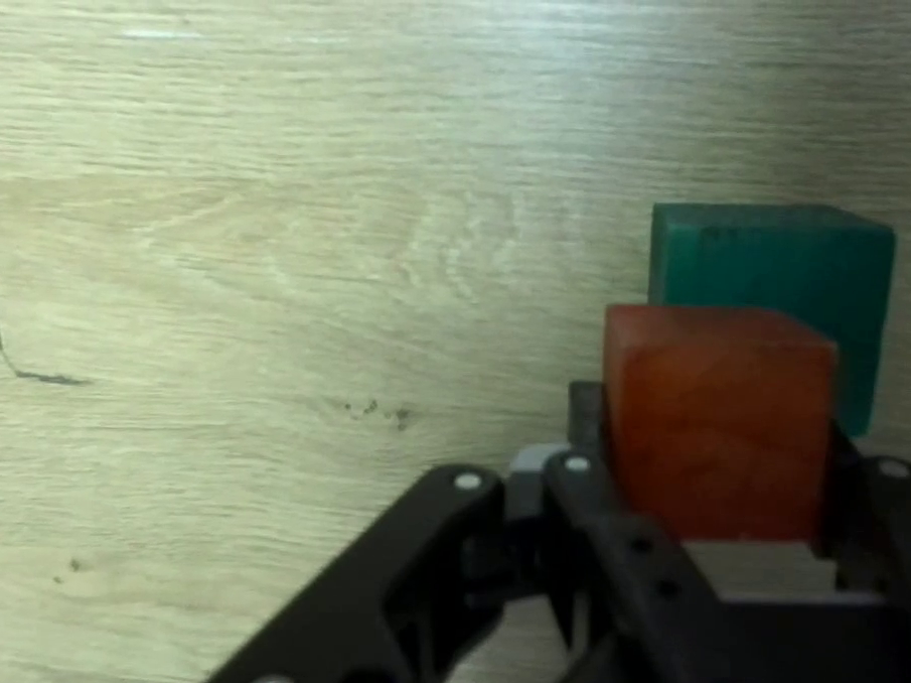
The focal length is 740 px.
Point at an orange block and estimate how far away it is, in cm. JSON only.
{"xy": [717, 371], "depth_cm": 13.4}
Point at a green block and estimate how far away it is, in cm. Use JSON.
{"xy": [797, 260], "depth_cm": 16.0}
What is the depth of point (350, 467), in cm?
24.2
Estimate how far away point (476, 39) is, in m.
0.203
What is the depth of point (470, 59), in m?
0.204
